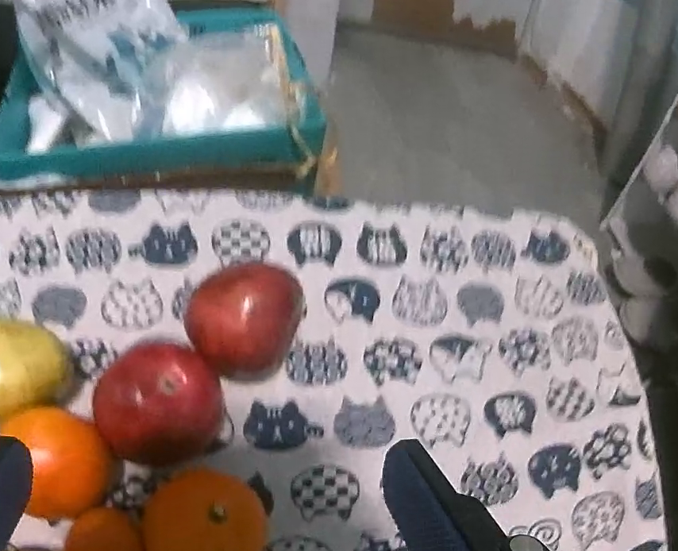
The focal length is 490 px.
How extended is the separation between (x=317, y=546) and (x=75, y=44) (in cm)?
50.0

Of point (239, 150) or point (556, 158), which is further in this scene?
point (556, 158)

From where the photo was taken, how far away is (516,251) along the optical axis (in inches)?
15.31

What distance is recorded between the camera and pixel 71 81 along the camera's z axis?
17.51 inches

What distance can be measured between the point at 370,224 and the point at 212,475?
216mm

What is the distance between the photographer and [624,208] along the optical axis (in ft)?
3.424

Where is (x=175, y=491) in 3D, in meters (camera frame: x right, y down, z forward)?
(-0.073, 0.102, 0.204)

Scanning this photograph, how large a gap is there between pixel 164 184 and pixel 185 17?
11.28 inches

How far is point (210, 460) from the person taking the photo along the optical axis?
26.4 cm

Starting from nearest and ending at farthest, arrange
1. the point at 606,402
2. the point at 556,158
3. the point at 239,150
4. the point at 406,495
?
the point at 406,495 < the point at 606,402 < the point at 239,150 < the point at 556,158

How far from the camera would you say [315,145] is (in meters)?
0.496

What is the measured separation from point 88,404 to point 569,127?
1.546m

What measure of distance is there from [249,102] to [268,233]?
0.684 feet

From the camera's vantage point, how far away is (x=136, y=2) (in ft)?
1.627

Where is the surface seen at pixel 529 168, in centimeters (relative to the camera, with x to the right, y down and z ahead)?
(50.6, -27.5, 118.8)

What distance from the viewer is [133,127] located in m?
0.471

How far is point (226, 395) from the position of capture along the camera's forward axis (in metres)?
0.292

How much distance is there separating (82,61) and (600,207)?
1.211m

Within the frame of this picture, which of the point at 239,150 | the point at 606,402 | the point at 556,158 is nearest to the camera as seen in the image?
the point at 606,402

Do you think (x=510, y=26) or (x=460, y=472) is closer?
(x=460, y=472)

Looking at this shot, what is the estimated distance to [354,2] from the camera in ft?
4.683

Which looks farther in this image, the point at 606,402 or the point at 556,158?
the point at 556,158

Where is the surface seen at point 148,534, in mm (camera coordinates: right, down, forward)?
(-84, 123, 195)
